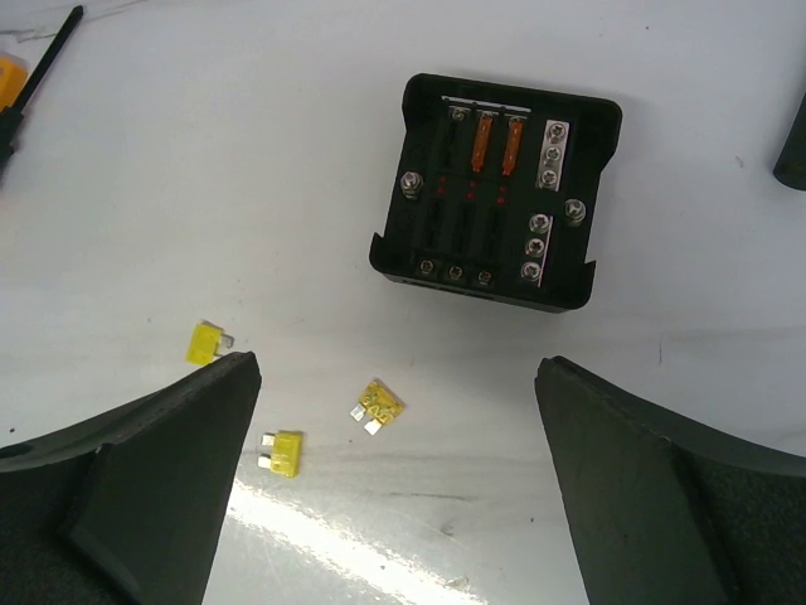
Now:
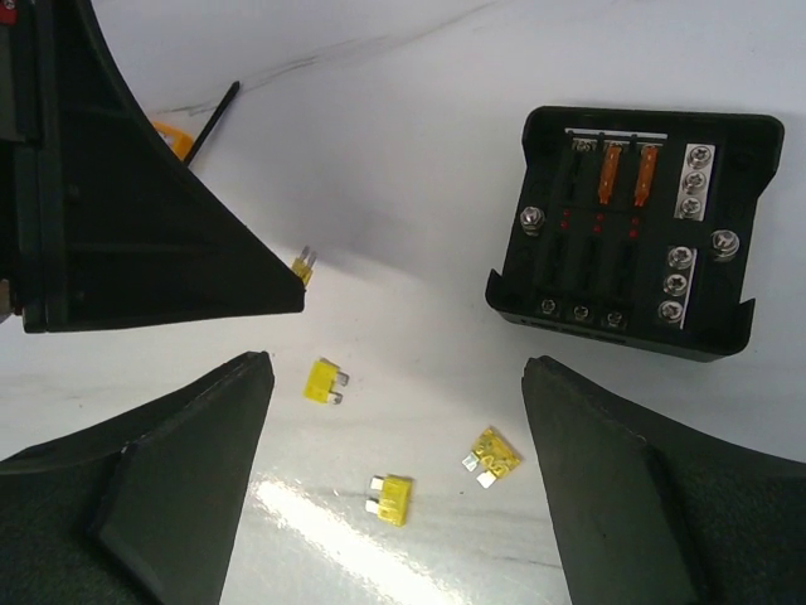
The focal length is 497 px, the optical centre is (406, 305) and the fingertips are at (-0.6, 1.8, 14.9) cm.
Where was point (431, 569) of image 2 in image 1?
[324, 512]
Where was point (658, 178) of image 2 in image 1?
[522, 150]
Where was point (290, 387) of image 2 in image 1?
[171, 352]
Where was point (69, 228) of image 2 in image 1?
out of view
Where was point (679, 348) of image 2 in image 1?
[536, 304]
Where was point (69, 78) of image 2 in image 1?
out of view
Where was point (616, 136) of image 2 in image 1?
[487, 107]
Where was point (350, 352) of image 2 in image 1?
[234, 314]
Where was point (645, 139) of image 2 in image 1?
[512, 111]
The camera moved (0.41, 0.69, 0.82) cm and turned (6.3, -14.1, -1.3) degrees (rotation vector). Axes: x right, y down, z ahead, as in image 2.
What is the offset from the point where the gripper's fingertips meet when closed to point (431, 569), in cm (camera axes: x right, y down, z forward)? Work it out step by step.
In image 1: (324, 512)
Lens distortion: small, but there's too little parallax to triangulate reliably
Depth ~ 20.9 cm
Right of the camera = (x - centre x) * depth / focal length = (431 - 406) * 20.9 / 497 = 1.1 cm
Down from the camera = (y - centre y) * depth / focal length = (569 - 305) * 20.9 / 497 = 11.1 cm
From the fingertips = (right, down, depth) - fingertips = (1.1, 11.1, 20.9) - (-0.6, 1.8, 14.9) = (1.7, 9.3, 6.0) cm
Between the fingers? no
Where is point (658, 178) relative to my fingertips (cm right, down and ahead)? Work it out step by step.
In image 1: (522, 150)
Lens distortion: small
With the camera's turn undone = (522, 150) rotated by (-6.3, 14.1, 1.3) degrees = (659, 201)
Parallax in y = 201 - 178 = 23 px
Pixels from centre = 201 - 305 = -104 px
Depth = (focal length * move down - pixels from centre * move ahead) / parallax = (497 * 0.69 - (-104) * 0.82) / 23 = (342.93 - (-85.28)) / 23 = 428.21 / 23 = 18.6 cm
Right of the camera = (x - centre x) * depth / focal length = (658 - 406) * 18.6 / 497 = 9.4 cm
Down from the camera = (y - centre y) * depth / focal length = (178 - 305) * 18.6 / 497 = -4.8 cm
From the fingertips = (right, down, depth) - fingertips = (9.4, -4.8, 18.6) - (-0.6, 1.8, 14.9) = (10.0, -6.6, 3.7) cm
Between the fingers? no
